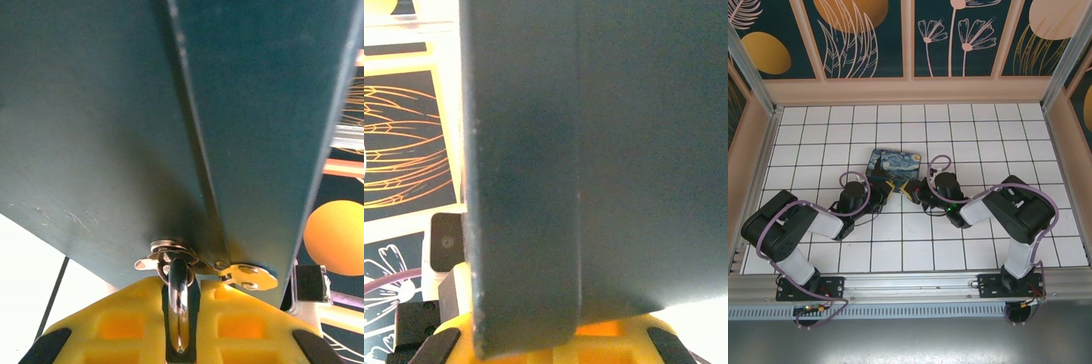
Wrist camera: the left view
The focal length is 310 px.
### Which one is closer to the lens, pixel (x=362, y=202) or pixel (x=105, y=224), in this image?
pixel (x=105, y=224)

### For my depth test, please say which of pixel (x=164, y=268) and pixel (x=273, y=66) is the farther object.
pixel (x=164, y=268)

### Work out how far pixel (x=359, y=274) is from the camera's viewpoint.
~0.672 m

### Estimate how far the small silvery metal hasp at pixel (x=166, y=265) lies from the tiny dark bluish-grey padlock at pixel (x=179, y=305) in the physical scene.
~0.013 m

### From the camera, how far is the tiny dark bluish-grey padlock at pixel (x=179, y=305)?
~0.071 m

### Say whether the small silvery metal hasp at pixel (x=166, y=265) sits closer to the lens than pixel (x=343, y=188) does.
yes

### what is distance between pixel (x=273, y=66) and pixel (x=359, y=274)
~0.774 m

